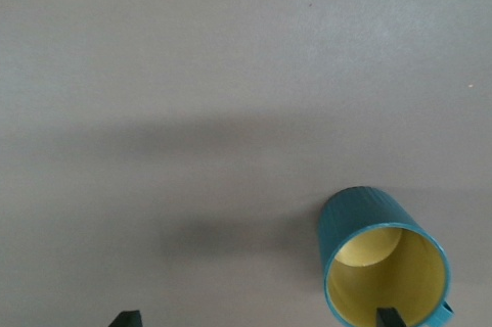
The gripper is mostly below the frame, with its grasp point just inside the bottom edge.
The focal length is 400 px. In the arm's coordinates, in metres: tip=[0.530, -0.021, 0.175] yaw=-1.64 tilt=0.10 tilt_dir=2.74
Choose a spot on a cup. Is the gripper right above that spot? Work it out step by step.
Cup: pixel (382, 262)
Spot straight below the gripper: (277, 199)
Offset right in the picture ~ 0.087 m
Offset up in the picture ~ -0.054 m
Picture right, in the arm's axes = (cos(yaw), sin(yaw)) = (cos(-1.64), sin(-1.64)) = (-0.069, -0.998)
Picture up, in the arm's axes = (-sin(yaw), cos(yaw)) = (0.998, -0.069)
Move = offset right * picture right + offset up * picture up = 0.087 * (-0.069, -0.998) + (-0.054) * (0.998, -0.069) = (-0.060, -0.083) m
New position = tip + move = (0.530, -0.021) + (-0.060, -0.083) = (0.470, -0.104) m
Length of the move = sqrt((-0.060)**2 + (-0.083)**2) = 0.102 m
Lined up (within 0.02 m)? 0.102 >= 0.02, so no
